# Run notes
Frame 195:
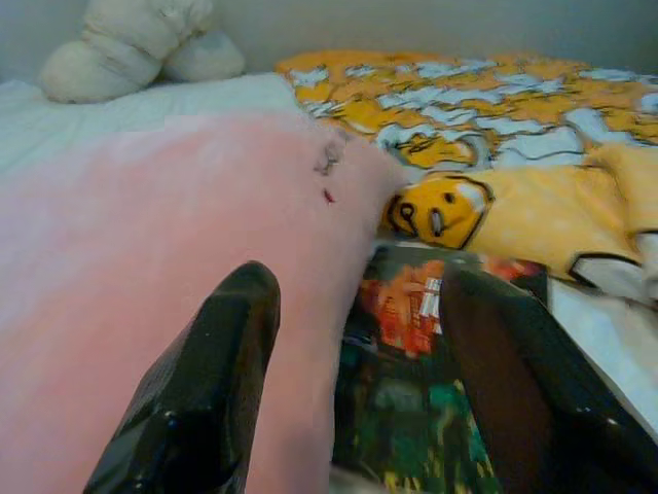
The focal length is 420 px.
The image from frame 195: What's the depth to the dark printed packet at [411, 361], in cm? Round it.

approximately 27 centimetres

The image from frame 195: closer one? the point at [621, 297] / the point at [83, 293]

the point at [83, 293]

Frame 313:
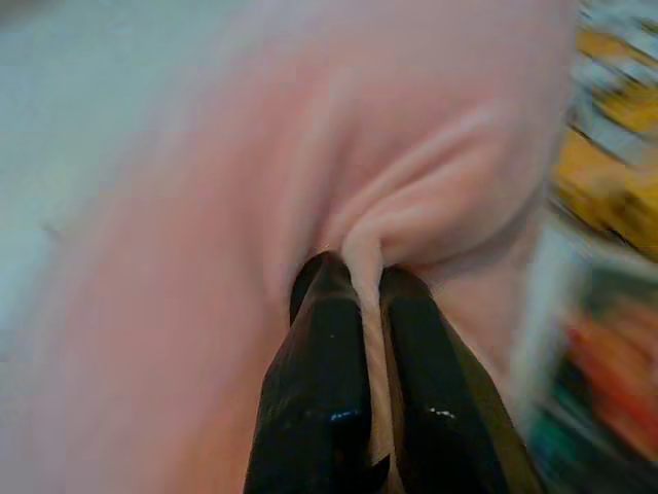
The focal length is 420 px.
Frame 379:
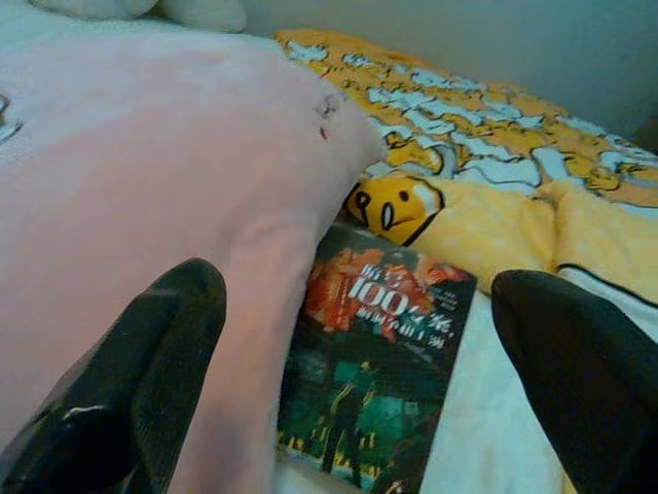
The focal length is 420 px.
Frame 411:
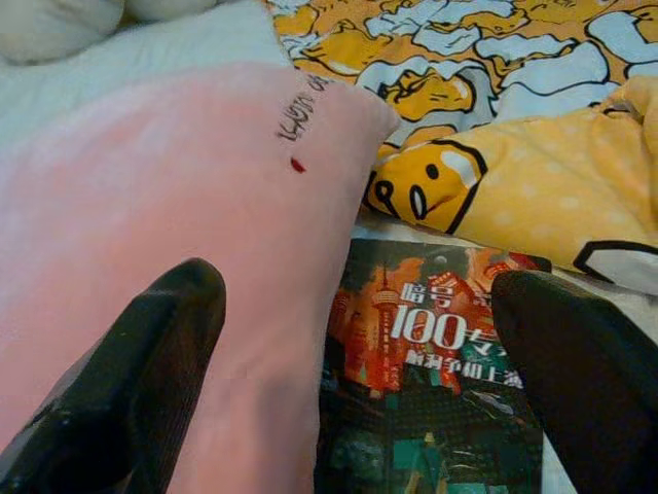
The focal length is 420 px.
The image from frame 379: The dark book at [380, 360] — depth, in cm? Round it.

approximately 27 centimetres

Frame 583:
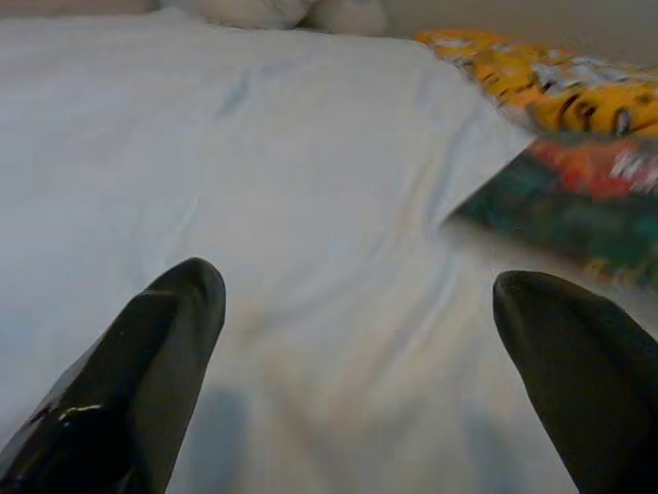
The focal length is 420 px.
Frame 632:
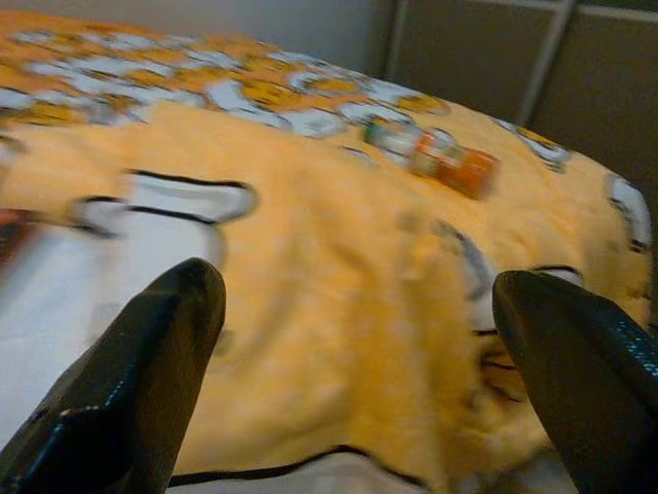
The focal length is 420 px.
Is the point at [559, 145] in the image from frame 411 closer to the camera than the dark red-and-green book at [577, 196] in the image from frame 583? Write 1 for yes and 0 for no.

0

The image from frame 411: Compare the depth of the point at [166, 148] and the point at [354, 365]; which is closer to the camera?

the point at [166, 148]

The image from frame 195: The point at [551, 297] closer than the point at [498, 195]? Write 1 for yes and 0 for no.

1

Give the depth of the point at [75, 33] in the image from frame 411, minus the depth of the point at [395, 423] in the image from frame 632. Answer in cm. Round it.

56 centimetres

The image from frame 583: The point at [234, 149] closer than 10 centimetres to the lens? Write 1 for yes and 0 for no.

0

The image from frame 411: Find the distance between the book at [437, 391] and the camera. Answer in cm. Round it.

approximately 23 centimetres

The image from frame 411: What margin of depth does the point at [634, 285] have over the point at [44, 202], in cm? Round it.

approximately 8 centimetres

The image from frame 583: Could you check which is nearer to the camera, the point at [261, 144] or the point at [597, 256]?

the point at [597, 256]

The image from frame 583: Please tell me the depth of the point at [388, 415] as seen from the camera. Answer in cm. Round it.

approximately 13 centimetres

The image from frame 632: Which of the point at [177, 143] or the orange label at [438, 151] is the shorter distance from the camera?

the point at [177, 143]

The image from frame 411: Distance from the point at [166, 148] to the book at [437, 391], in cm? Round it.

approximately 19 centimetres

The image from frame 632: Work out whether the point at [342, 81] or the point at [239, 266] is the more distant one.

the point at [342, 81]

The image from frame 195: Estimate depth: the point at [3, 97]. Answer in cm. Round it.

approximately 96 centimetres

